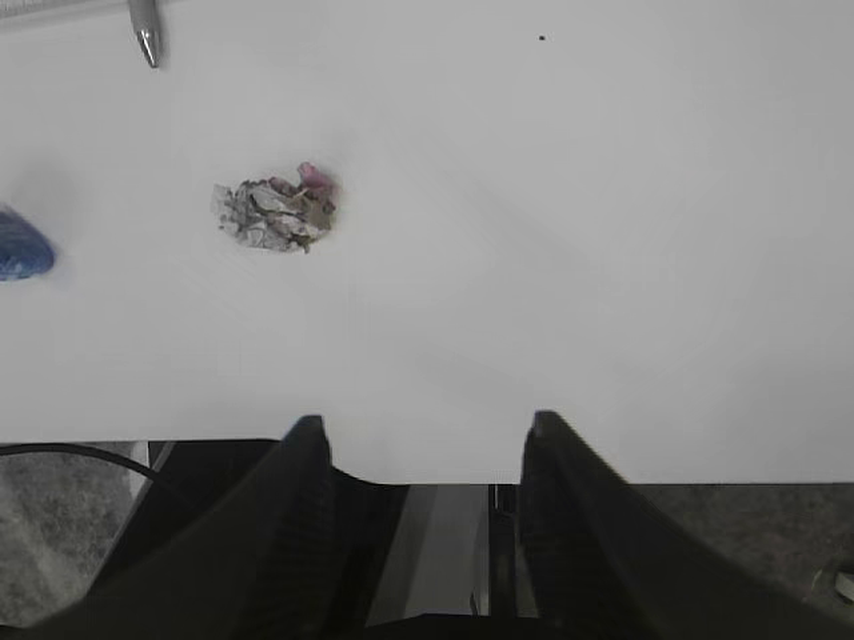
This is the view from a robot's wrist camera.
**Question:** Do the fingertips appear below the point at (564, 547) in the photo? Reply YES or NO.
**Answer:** NO.

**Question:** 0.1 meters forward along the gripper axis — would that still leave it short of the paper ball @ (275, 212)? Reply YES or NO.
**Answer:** YES.

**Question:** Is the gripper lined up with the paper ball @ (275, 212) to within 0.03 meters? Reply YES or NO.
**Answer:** NO.

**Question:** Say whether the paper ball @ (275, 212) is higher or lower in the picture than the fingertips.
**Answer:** Higher.

